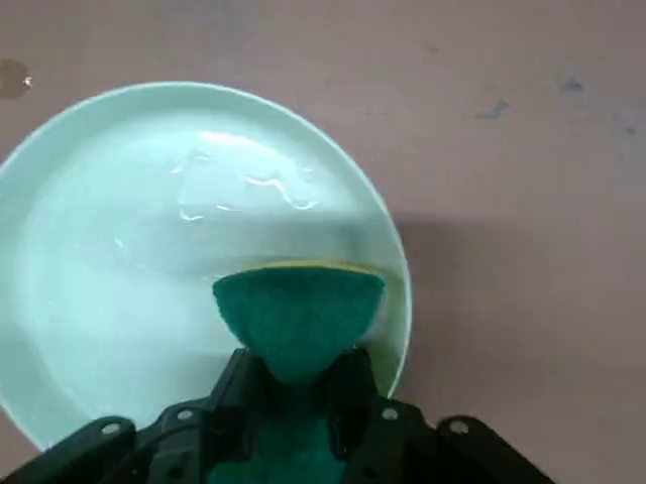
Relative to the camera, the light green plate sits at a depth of 0.170 m.
